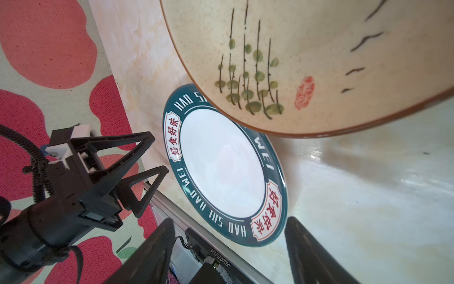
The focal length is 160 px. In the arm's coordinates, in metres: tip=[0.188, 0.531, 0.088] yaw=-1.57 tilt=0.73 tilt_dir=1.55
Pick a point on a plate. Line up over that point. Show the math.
Plate: at (226, 166)
Spot straight below the gripper: (273, 176)
Offset right in the picture ≈ -0.059 m
Offset up in the picture ≈ -0.023 m (measured parallel to the ground, though from here the point appears above the landing spot)
Picture right, in the arm's axes = (cos(yaw), sin(yaw)) = (cos(-1.57), sin(-1.57)) = (0.001, -1.000)
Picture up, in the arm's axes = (-sin(yaw), cos(yaw)) = (1.000, 0.001)
Move = offset right × picture right + offset up × picture up = -0.059 × (0.001, -1.000) + (-0.023) × (1.000, 0.001) = (-0.023, 0.059) m
Goal = tip + move = (0.188, 0.531) + (-0.023, 0.059) = (0.165, 0.590) m
Length of the move = √((-0.023)² + 0.059²) = 0.063 m
Already lined up (within 0.02 m)? 0.063 ≥ 0.02, so no
